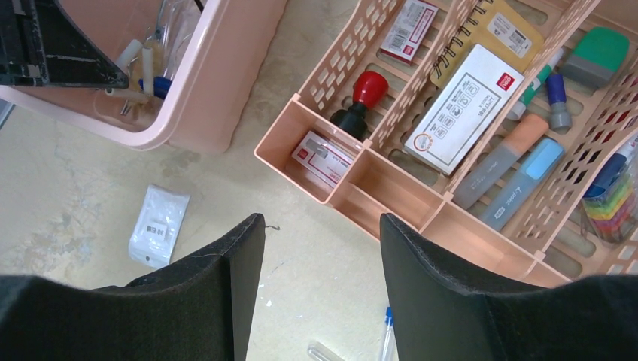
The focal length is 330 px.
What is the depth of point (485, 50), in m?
0.29
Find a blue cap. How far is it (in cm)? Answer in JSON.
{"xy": [554, 82], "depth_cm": 32.6}
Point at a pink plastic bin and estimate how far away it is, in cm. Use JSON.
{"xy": [193, 120], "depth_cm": 29.3}
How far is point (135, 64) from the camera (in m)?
0.35
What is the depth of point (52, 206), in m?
0.44
